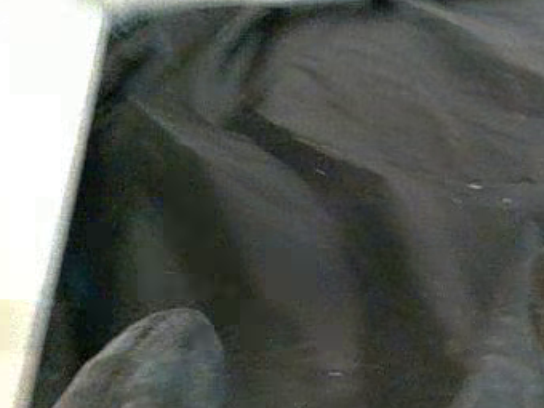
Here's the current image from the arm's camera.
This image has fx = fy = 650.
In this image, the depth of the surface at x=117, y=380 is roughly 7.3 centimetres.
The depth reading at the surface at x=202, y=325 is 9.8 centimetres.
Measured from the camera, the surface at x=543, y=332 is 9.5 centimetres away.
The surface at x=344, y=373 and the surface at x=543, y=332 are 7.6 centimetres apart.
